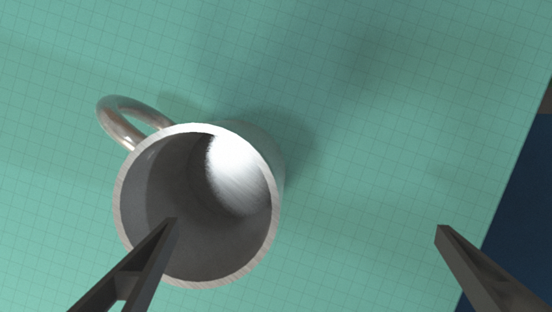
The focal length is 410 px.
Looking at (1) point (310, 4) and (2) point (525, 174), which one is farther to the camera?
(2) point (525, 174)

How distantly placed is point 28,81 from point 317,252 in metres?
0.21

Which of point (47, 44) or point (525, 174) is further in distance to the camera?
point (525, 174)

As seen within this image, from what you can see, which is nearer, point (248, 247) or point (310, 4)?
point (248, 247)

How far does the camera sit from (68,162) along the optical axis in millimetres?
264

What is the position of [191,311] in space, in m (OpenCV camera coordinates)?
(-0.056, 0.104, 0.271)

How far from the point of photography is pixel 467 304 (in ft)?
2.77

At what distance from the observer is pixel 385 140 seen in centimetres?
25.4

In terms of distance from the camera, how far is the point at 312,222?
26.1 centimetres

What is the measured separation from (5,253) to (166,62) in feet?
0.55

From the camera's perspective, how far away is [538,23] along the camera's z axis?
24.3cm

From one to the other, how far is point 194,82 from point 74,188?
0.345 ft

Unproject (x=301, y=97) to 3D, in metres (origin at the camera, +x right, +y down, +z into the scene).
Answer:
(0.016, -0.036, 0.253)

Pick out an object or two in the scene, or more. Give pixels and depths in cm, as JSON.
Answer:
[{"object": "mug", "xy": [196, 190], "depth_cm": 25.8}]

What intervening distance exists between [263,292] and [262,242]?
4.65 inches

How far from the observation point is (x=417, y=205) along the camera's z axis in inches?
10.12

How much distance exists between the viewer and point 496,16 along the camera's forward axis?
24.3 cm

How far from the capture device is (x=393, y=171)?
0.26 metres
